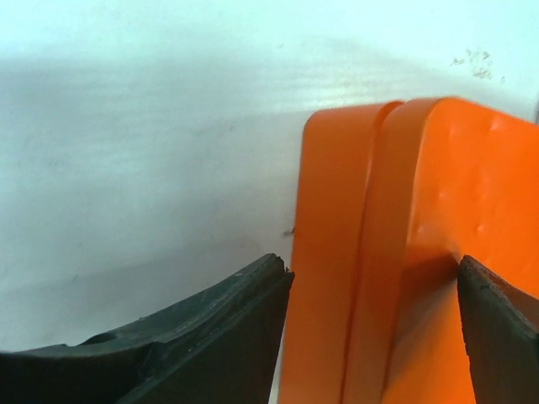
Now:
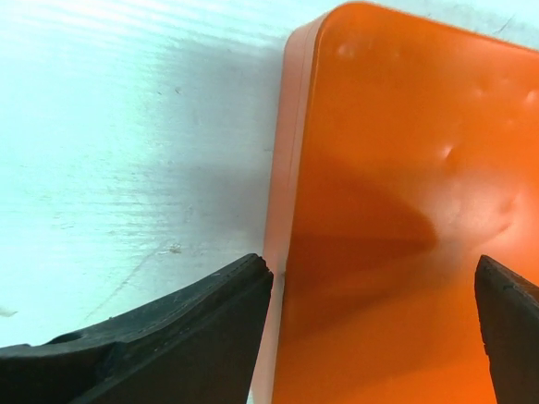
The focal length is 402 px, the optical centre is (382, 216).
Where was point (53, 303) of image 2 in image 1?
out of view
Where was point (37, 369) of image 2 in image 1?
on the gripper
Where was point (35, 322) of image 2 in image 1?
out of view
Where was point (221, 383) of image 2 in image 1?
on the gripper
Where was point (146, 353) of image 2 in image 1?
on the gripper
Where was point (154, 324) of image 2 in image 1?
on the gripper
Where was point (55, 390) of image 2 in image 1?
on the gripper
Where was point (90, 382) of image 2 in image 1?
on the gripper
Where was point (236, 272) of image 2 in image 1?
on the gripper
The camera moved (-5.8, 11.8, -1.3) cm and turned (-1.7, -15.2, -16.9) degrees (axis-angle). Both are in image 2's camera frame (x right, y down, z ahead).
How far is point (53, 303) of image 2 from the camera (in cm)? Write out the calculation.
In image 1: out of view, so can't triangulate
Estimated depth ~ 17.4 cm
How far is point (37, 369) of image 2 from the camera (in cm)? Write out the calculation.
In image 1: it moves with the camera, so can't triangulate
Estimated depth ~ 5.1 cm
